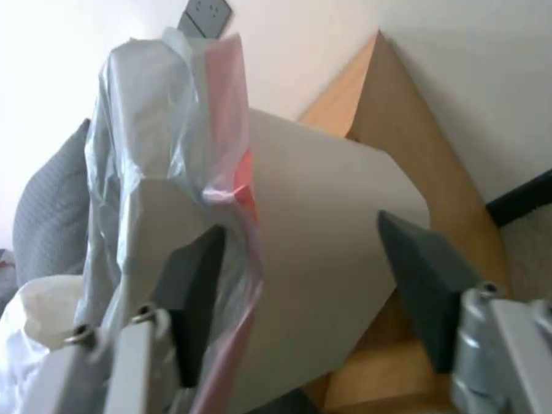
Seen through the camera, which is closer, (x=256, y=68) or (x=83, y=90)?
(x=256, y=68)

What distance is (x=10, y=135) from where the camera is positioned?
1.026 meters

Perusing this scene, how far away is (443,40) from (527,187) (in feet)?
0.993

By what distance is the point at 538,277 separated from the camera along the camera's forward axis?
1.778ft

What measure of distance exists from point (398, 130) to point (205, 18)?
1.625 feet

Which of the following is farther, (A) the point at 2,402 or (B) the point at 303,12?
(B) the point at 303,12

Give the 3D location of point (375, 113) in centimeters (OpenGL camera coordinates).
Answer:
(13.4, 9.5, -40.0)

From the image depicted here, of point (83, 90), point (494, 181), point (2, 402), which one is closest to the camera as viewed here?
point (2, 402)

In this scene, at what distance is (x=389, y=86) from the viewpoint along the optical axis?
1.569 feet

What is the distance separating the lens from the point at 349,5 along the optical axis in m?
0.574

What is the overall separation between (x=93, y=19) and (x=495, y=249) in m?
1.033

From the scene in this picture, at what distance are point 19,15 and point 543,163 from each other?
1308 mm

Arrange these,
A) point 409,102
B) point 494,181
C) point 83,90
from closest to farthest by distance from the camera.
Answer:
1. point 409,102
2. point 494,181
3. point 83,90

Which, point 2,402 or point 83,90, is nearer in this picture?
point 2,402

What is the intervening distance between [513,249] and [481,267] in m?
0.195

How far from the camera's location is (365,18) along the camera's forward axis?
1.887ft

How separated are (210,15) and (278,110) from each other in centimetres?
22.5

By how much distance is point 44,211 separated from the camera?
0.637 m

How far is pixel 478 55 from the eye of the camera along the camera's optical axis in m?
0.538

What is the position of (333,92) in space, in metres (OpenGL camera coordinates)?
(0.106, 0.160, -0.553)

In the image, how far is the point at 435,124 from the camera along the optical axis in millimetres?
598

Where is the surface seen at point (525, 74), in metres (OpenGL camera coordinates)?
(0.450, 0.180, -0.526)

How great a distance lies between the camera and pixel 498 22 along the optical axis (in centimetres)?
50.5
